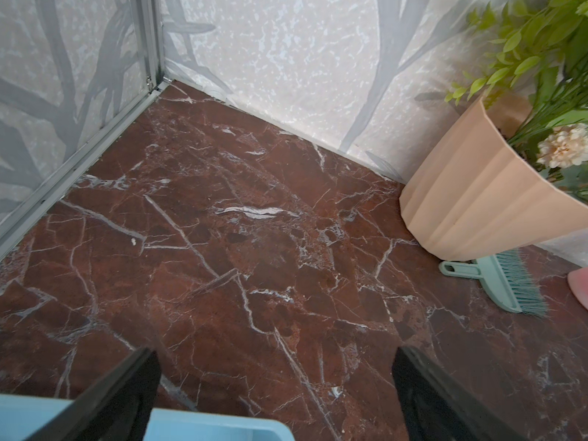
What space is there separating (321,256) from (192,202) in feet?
0.63

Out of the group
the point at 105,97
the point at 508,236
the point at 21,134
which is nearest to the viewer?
the point at 21,134

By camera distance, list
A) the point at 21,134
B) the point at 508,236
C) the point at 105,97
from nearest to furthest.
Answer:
the point at 21,134 → the point at 508,236 → the point at 105,97

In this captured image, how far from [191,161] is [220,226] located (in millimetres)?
110

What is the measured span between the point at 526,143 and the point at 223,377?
43.9cm

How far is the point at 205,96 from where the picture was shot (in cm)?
43.6

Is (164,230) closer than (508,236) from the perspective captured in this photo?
Yes

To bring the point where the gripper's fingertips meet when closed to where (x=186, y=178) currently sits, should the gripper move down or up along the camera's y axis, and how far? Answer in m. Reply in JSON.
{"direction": "up", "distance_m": 0.106}

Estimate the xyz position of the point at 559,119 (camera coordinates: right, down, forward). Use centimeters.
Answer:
(29.3, -10.5, 29.6)

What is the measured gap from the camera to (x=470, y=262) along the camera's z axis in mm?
454

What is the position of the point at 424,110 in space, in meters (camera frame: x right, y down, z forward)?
(0.218, -0.174, 0.433)

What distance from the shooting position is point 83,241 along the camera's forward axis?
0.835 feet

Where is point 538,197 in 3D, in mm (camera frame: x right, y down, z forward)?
(258, -23, 282)

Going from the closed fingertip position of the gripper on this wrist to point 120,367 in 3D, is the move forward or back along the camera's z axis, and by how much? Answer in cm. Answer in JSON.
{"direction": "back", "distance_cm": 2.0}

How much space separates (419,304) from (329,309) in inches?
5.75

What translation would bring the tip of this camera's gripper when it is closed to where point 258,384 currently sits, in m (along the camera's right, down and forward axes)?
(-0.030, 0.107, 0.156)

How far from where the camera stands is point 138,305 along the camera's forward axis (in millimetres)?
245

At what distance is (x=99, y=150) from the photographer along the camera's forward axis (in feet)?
1.06

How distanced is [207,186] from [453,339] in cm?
40.2

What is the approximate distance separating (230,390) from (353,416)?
135mm

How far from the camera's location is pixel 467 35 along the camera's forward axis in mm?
351

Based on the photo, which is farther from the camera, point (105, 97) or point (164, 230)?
point (105, 97)

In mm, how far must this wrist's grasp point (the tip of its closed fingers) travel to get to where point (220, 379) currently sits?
187

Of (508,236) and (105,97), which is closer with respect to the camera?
(508,236)

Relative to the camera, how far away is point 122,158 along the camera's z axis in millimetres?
319

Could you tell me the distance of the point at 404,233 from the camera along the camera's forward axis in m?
0.43

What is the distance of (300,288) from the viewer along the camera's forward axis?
319 millimetres
